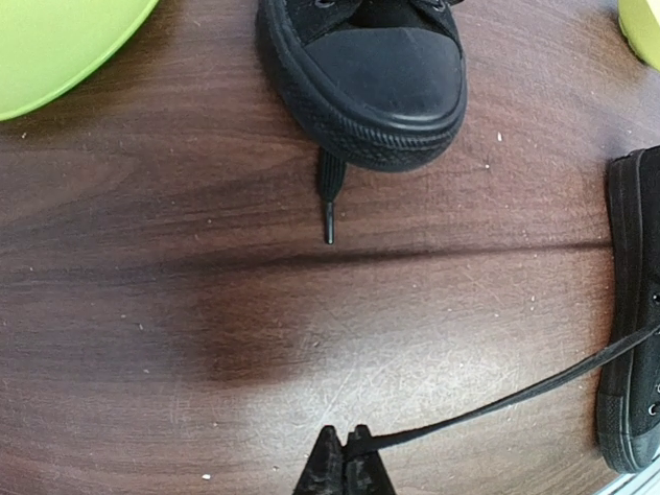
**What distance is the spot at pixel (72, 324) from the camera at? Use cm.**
12.9 centimeters from the camera.

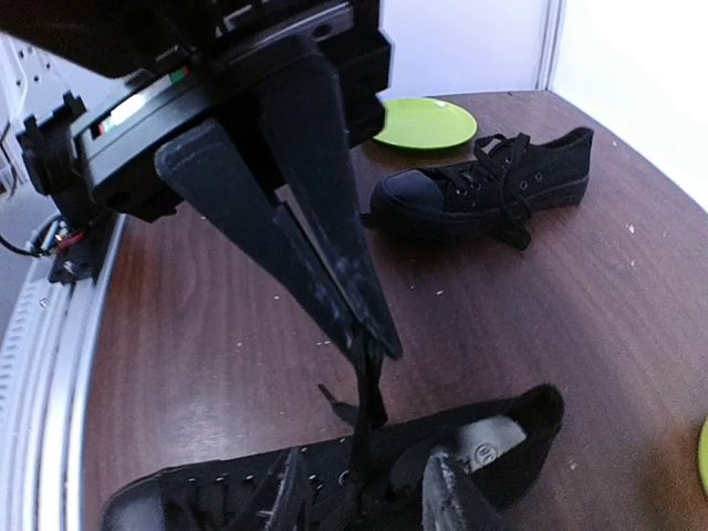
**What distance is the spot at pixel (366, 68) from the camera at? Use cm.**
11.8 centimeters from the camera.

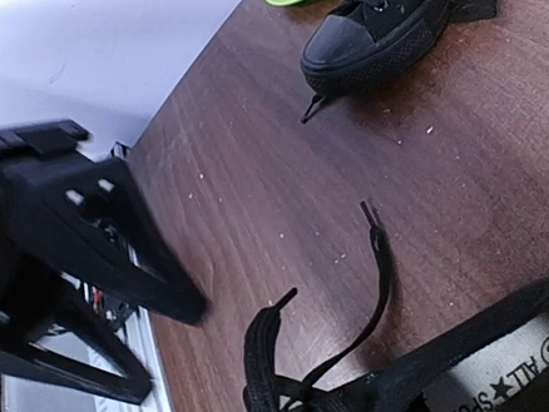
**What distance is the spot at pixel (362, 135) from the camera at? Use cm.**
28.4 centimeters from the camera.

